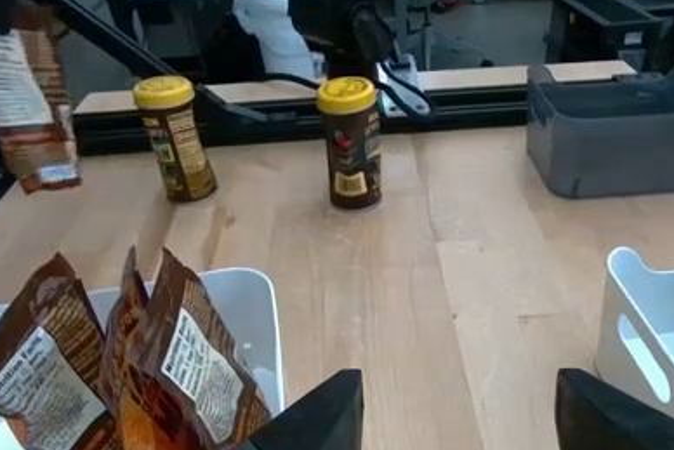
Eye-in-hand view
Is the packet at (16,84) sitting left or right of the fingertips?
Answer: Left.
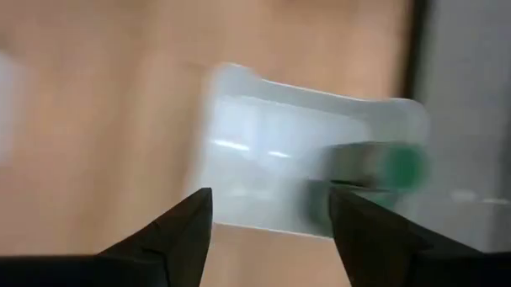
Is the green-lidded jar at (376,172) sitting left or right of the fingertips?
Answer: Right.
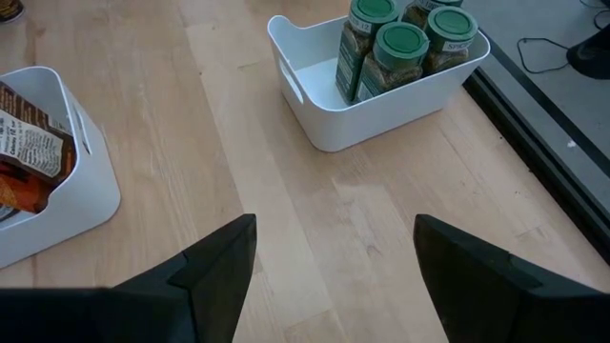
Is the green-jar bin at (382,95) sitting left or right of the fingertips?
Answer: Right.
